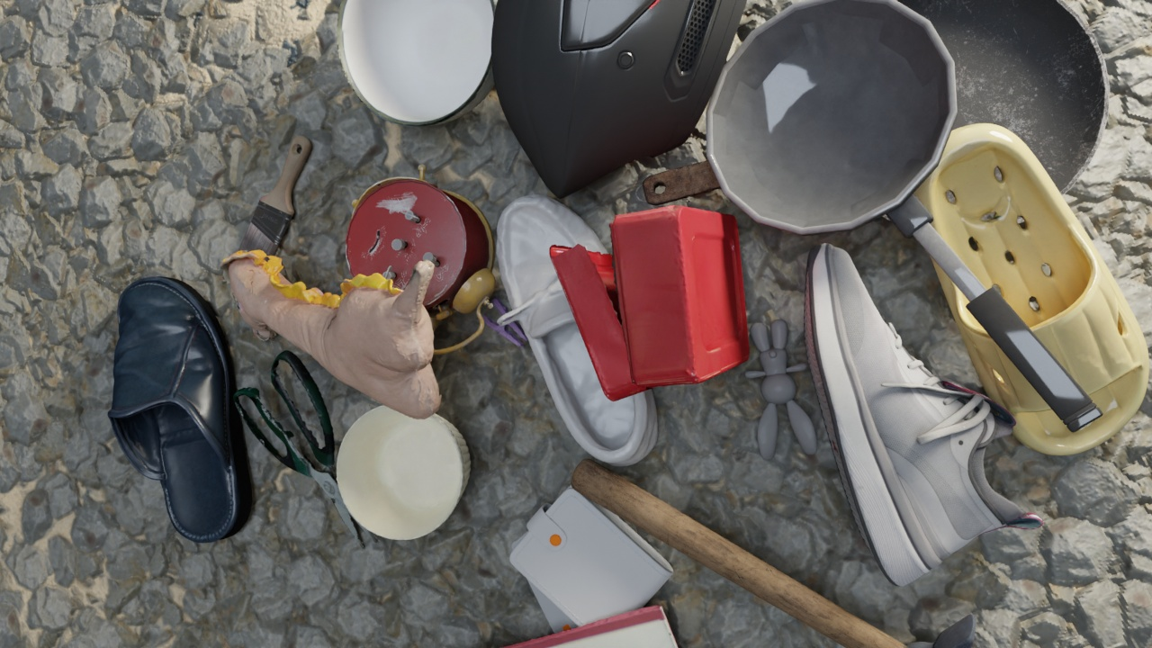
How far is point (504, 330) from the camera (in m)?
0.727
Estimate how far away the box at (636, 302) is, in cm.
62.2
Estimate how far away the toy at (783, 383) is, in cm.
66.9
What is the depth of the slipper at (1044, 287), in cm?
58.5
